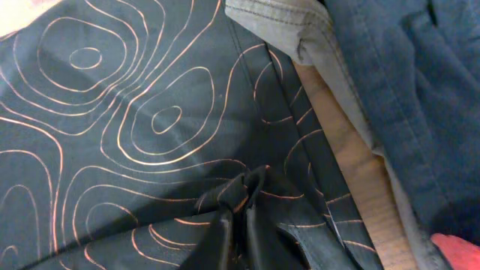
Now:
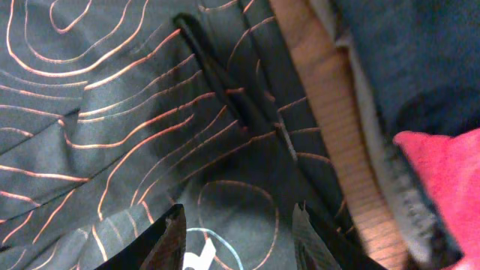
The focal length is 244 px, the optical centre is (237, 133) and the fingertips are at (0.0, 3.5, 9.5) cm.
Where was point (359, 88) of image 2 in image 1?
[396, 190]
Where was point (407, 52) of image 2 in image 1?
[434, 169]
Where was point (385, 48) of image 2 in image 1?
[414, 164]
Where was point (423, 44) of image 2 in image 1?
[447, 164]
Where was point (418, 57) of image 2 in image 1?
[443, 174]
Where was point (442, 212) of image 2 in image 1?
out of view
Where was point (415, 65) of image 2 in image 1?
[442, 180]
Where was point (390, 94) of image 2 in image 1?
[423, 201]
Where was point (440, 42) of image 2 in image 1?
[461, 161]
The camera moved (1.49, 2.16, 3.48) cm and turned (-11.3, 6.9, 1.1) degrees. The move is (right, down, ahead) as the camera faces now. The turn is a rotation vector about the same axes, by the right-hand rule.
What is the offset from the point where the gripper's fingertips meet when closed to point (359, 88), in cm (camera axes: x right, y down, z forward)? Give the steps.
Same point in image 1: (396, 190)
Lens distortion: small
Corrected for the turn = (396, 190) rotated by (11.3, -6.9, -1.1) degrees = (354, 136)
Parallax in y = 136 − 88 = 48 px
Pixels from centre = 136 − 133 = 3 px
Depth = (focal length × move down − pixels from centre × move ahead) ÷ parallax = (244 × 2.16 − 3 × 3.48) ÷ 48 = (527.04 − 10.44) ÷ 48 = 516.6 ÷ 48 = 10.8 cm
Right of the camera = (x − centre x) × depth ÷ focal length = (359 − 237) × 10.8 ÷ 244 = 5.4 cm
Down from the camera = (y − centre y) × depth ÷ focal length = (88 − 133) × 10.8 ÷ 244 = -2.0 cm
From the fingertips = (right, down, depth) − fingertips = (5.4, -2.0, 10.8) − (0.0, 3.5, 9.5) = (5.4, -5.5, 1.3) cm
Between the fingers? no
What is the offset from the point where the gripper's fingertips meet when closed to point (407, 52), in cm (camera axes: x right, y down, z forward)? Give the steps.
Same point in image 1: (434, 169)
Lens distortion: small
Corrected for the turn = (434, 169) rotated by (11.3, -6.9, -1.1) degrees = (388, 116)
Parallax in y = 116 − 52 = 64 px
Pixels from centre = 116 − 133 = -17 px
Depth = (focal length × move down − pixels from centre × move ahead) ÷ parallax = (244 × 2.16 − (-17) × 3.48) ÷ 64 = (527.04 − (-59.16)) ÷ 64 = 586.2 ÷ 64 = 9.2 cm
Right of the camera = (x − centre x) × depth ÷ focal length = (407 − 237) × 9.2 ÷ 244 = 6.4 cm
Down from the camera = (y − centre y) × depth ÷ focal length = (52 − 133) × 9.2 ÷ 244 = -3.1 cm
From the fingertips = (right, down, depth) − fingertips = (6.4, -3.1, 9.2) − (0.0, 3.5, 9.5) = (6.4, -6.6, -0.3) cm
Between the fingers? no
